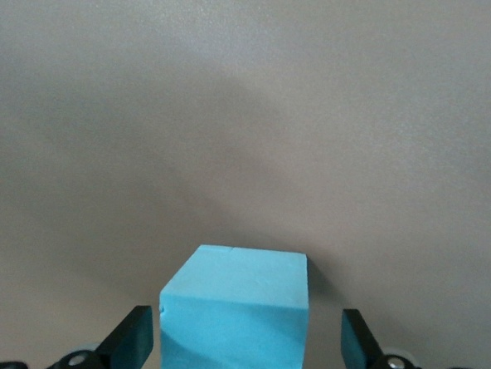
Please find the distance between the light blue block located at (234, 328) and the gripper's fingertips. 4.0 cm.
